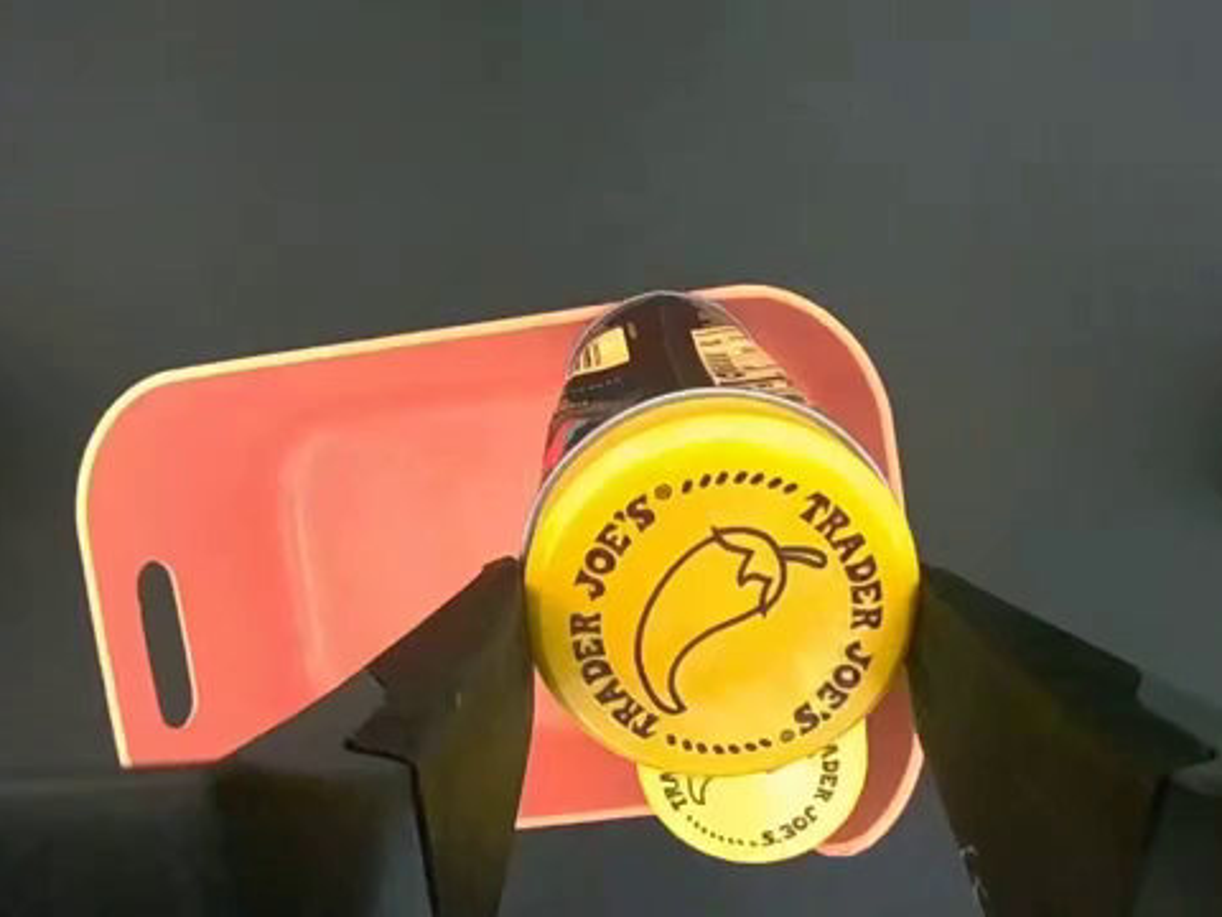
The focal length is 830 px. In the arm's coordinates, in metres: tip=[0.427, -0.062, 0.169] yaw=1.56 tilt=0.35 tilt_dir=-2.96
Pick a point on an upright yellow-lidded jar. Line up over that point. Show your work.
Upright yellow-lidded jar: at (721, 612)
Spot straight below the gripper: (726, 601)
Error right in the picture ≈ -0.001 m
Error up in the picture ≈ 0.001 m
Picture right, in the arm's axes = (cos(yaw), sin(yaw)) = (cos(1.56), sin(1.56)) = (0.011, 1.000)
Picture up, in the arm's axes = (-sin(yaw), cos(yaw)) = (-1.000, 0.011)
Move = error right × picture right + error up × picture up = -0.001 × (0.011, 1.000) + 0.001 × (-1.000, 0.011) = (-0.001, -0.001) m
Goal = tip + move = (0.427, -0.062) + (-0.001, -0.001) = (0.426, -0.063) m
Distance to move = √((-0.001)² + (-0.001)²) = 0.001 m
Lined up to begin with (within 0.02 m)? 0.001 < 0.02, so yes
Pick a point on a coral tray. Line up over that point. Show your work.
Coral tray: at (339, 513)
Spot straight below the gripper: (726, 601)
Error right in the picture ≈ -0.129 m
Error up in the picture ≈ -0.002 m
Picture right, in the arm's axes = (cos(yaw), sin(yaw)) = (cos(1.56), sin(1.56)) = (0.011, 1.000)
Picture up, in the arm's axes = (-sin(yaw), cos(yaw)) = (-1.000, 0.011)
Move = error right × picture right + error up × picture up = -0.129 × (0.011, 1.000) + (-0.002) × (-1.000, 0.011) = (0.001, -0.129) m
Goal = tip + move = (0.427, -0.062) + (0.001, -0.129) = (0.428, -0.191) m
Distance to move = √(0.001² + (-0.129)²) = 0.129 m
Lined up to begin with (within 0.02 m)? 0.129 ≥ 0.02, so no
